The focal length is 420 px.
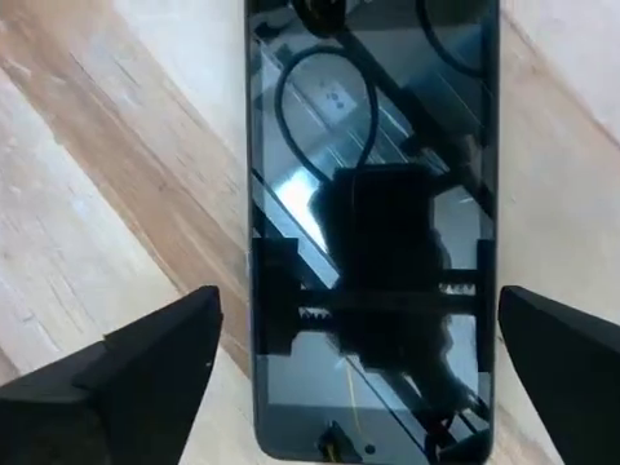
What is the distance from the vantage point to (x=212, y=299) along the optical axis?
100mm

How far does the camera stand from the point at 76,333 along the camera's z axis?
6.59 inches

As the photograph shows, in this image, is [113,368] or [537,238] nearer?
[113,368]

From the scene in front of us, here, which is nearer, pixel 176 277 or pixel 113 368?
pixel 113 368

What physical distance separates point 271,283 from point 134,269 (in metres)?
0.06

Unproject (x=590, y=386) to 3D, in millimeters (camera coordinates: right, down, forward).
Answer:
(51, 28, 73)

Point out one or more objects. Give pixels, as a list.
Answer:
- black smartphone (370, 194)

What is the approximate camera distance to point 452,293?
125 millimetres

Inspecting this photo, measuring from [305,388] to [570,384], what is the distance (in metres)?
0.08

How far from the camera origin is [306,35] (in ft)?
0.43

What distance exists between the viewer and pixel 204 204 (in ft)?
0.52

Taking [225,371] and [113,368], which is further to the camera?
[225,371]

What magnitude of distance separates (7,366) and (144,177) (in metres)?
0.10

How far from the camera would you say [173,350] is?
0.08 m

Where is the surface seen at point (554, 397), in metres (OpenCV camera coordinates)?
(0.050, 0.034, 0.083)

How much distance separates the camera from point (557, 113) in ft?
0.46

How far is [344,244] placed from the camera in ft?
0.42

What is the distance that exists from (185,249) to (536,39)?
14.6 cm
